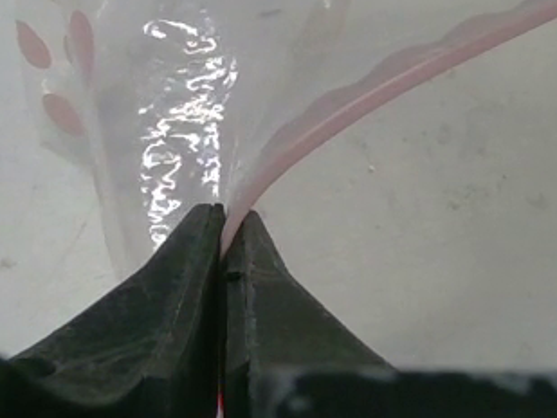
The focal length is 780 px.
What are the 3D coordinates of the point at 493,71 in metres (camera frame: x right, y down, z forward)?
(0.108, -0.070, 0.391)

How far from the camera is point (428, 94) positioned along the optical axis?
1.289ft

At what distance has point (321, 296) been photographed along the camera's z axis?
1.262ft

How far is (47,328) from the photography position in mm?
400

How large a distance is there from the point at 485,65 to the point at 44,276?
0.251 meters

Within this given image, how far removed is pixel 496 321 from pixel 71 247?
214mm

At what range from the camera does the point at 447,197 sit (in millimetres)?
384

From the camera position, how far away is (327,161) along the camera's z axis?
1.295 feet

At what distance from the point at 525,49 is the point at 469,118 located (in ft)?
0.150

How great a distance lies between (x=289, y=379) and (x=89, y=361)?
0.050m

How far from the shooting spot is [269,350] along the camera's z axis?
8.3cm

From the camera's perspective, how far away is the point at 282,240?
1.285ft

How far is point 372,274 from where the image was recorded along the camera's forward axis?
383mm

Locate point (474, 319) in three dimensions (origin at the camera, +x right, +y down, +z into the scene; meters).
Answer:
(0.091, 0.051, 0.373)

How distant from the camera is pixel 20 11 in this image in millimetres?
427

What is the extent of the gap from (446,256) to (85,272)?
0.594 ft

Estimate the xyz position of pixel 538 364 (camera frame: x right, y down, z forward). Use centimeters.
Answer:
(11.8, 7.0, 36.6)
